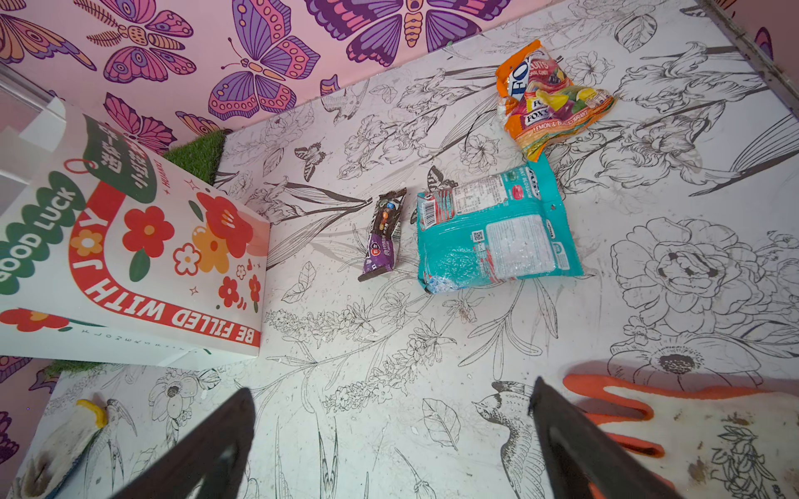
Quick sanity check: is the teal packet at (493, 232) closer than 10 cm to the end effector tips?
No
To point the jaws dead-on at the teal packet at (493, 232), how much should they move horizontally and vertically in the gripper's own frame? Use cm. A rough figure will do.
It's 11 cm to the right and 4 cm down in the gripper's frame.
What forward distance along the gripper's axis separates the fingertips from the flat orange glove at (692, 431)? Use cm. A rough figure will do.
Around 7 cm to go.
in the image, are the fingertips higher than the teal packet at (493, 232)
No.
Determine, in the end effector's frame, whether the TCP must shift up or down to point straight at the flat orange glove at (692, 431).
It's down.
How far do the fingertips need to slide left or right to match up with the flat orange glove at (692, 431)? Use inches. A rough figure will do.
I'd say 9 in to the right.
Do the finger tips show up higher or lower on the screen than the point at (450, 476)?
The finger tips are higher in the photo.
